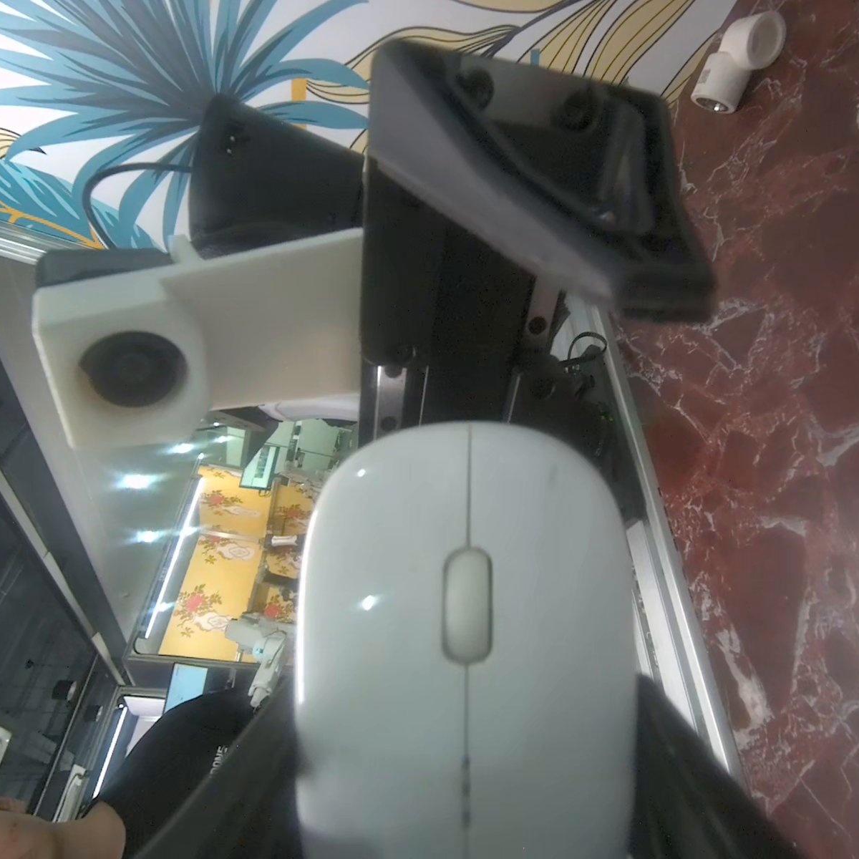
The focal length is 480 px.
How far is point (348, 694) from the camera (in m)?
0.072
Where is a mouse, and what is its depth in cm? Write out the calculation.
Position in the image: (464, 633)
Endpoints: (297, 640), (632, 640)
Apparent size = 632 - 297 = 335 px
True size: about 5.2 cm
Depth = focal length * true size / apparent size = 480 * 5.2 / 335 = 7.5 cm
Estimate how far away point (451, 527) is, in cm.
7.5
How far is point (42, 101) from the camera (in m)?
0.533
